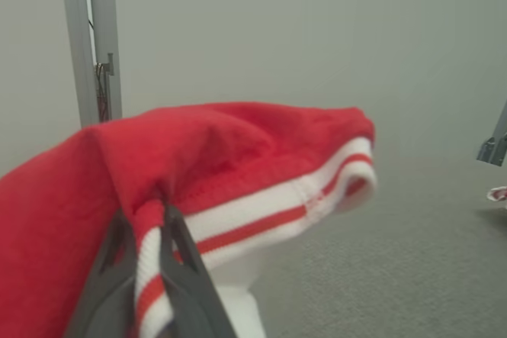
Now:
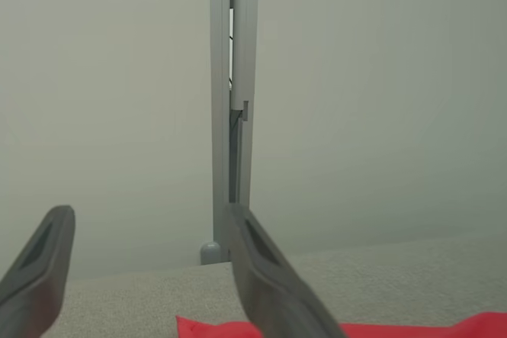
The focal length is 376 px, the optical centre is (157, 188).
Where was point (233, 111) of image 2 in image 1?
[98, 63]
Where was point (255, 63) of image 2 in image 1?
[116, 10]
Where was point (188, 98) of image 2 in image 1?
[44, 51]
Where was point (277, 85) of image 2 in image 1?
[142, 35]
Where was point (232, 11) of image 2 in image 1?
out of view
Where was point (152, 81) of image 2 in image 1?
out of view
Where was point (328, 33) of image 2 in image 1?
out of view
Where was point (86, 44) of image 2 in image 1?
out of view
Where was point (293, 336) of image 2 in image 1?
on the gripper
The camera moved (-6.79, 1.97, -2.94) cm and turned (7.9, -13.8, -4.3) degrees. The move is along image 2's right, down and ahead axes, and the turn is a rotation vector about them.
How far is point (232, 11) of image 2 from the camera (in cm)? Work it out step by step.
Match in image 1: out of view, so can't triangulate
Estimated depth ≈ 59.6 cm
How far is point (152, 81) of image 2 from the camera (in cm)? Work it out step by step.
Match in image 1: out of view, so can't triangulate
Estimated depth ≈ 60.7 cm
